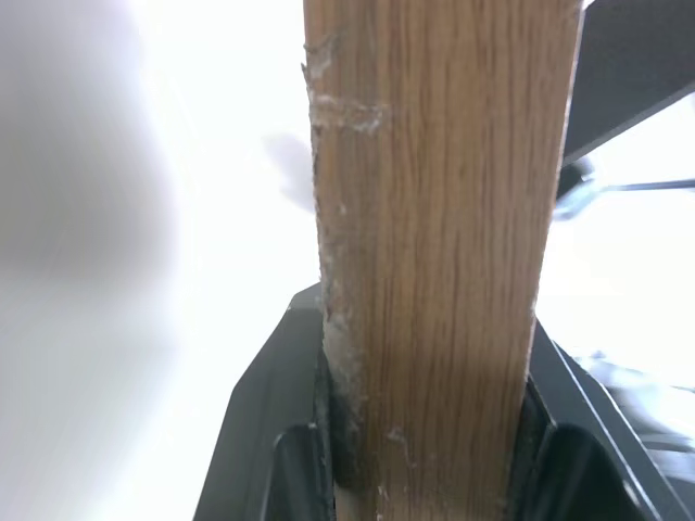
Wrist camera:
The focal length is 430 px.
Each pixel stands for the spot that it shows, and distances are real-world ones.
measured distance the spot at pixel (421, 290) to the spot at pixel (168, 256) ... 118 mm
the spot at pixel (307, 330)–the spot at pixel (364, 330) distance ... 15 mm
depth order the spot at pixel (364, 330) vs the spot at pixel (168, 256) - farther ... the spot at pixel (168, 256)
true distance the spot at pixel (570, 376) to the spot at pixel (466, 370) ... 17 mm
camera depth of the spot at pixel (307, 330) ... 72 mm
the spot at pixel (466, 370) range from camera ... 61 mm
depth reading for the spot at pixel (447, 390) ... 61 mm
